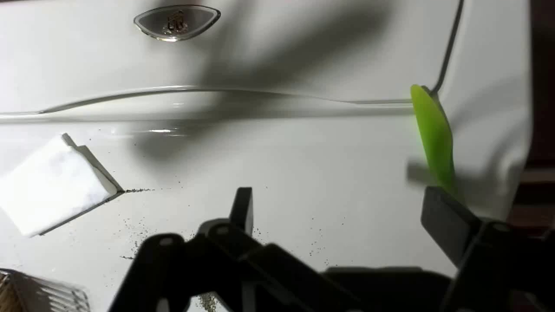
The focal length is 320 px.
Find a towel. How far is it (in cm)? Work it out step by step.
Position in the image: (52, 190)
Opposite edges: (31, 154), (76, 217)
Apparent size = √((76 - 31)² + (217 - 154)²) = 77 px
True size ≈ 9.0 cm
Distance = focal length × true size / apparent size = 320 × 9.0 / 77 = 37.4 cm
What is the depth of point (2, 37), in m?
0.365
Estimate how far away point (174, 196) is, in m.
0.372
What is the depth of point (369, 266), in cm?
37.6
